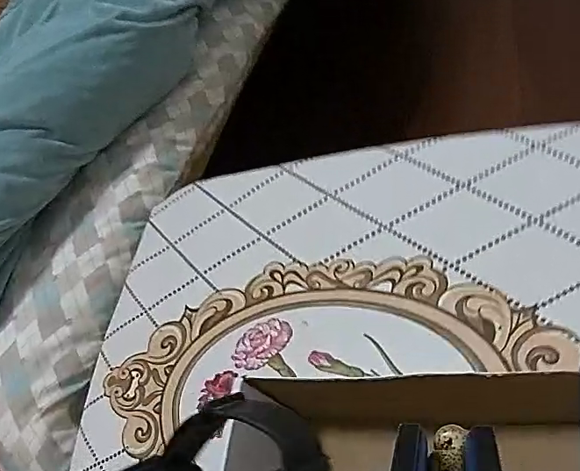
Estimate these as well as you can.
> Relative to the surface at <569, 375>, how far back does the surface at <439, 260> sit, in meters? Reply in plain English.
by 0.149 meters
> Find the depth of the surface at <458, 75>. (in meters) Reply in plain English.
Estimated at 1.156 meters.
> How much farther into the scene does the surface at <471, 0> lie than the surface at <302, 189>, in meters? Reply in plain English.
My estimate is 0.868 meters.
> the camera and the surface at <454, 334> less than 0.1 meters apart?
No
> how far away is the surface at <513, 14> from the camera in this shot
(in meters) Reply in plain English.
The depth is 1.212 meters.
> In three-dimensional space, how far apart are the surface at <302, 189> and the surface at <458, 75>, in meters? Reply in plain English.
approx 0.853 meters
